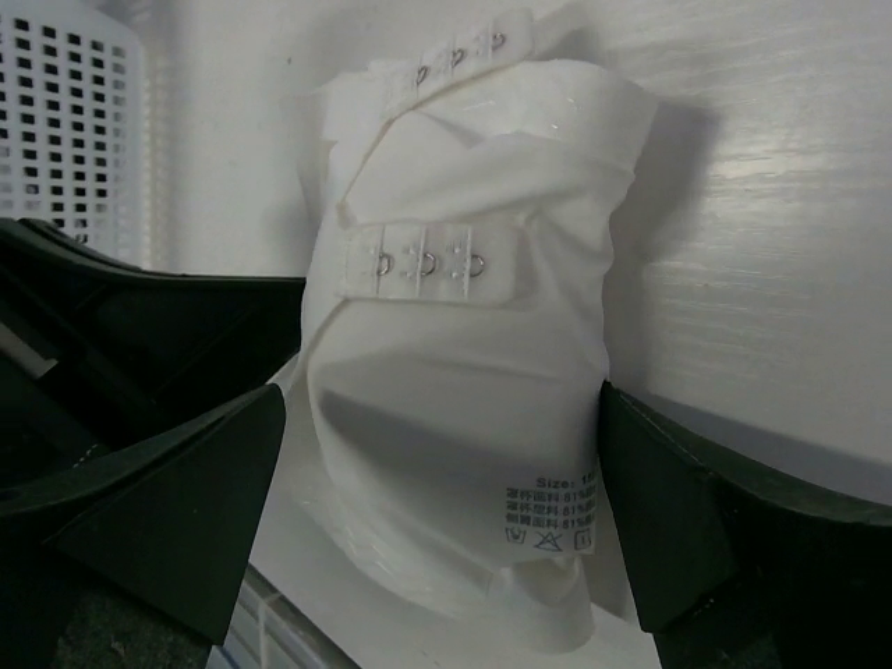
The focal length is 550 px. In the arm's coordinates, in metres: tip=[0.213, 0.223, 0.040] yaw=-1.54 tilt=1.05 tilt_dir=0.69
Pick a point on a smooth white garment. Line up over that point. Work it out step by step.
Smooth white garment: at (450, 372)
Where the gripper would land: (438, 399)
Offset right in the picture ≈ 0.019 m
Offset up in the picture ≈ 0.011 m
Picture right, in the arm's axes = (cos(yaw), sin(yaw)) = (cos(-1.54), sin(-1.54)) = (0.031, -1.000)
Picture up, in the arm's axes = (-sin(yaw), cos(yaw)) = (1.000, 0.031)
Move = offset right × picture right + offset up × picture up = 0.019 × (0.031, -1.000) + 0.011 × (1.000, 0.031) = (0.012, -0.019) m
Goal = tip + move = (0.213, 0.223) + (0.012, -0.019) = (0.225, 0.204) m
Length of the move = √(0.012² + (-0.019)²) = 0.022 m
Lined up before the move (within 0.02 m)? 0.022 ≥ 0.02, so no
